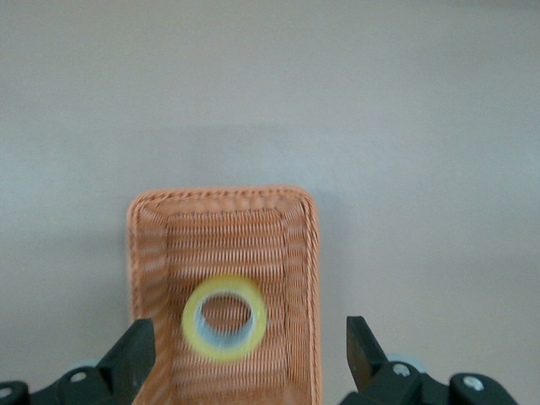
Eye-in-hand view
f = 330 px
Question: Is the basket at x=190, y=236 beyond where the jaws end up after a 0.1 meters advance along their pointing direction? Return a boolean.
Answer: true

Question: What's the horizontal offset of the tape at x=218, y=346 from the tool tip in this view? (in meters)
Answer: left: 0.060 meters

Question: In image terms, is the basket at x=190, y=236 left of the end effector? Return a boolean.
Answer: true

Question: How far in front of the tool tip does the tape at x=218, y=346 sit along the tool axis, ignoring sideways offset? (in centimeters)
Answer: 26.0 centimeters

